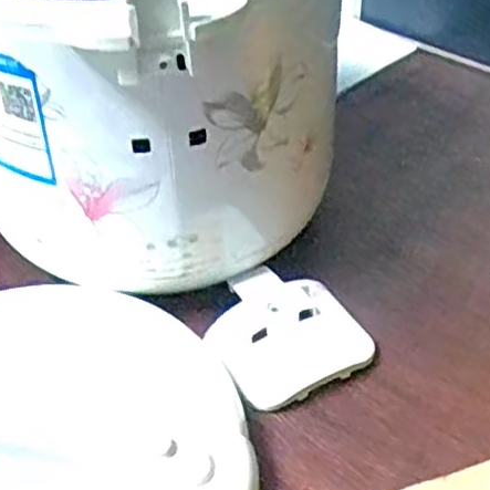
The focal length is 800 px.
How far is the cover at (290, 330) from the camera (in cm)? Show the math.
Edges: (241, 275), (319, 389)
Physical size ≈ 7.1 cm
Size in the image = √((319 − 241)² + (389 − 275)²) = 138 px
Depth = focal length × physical size ÷ size in the image = 800 × 7.1 ÷ 138 = 41.2 cm
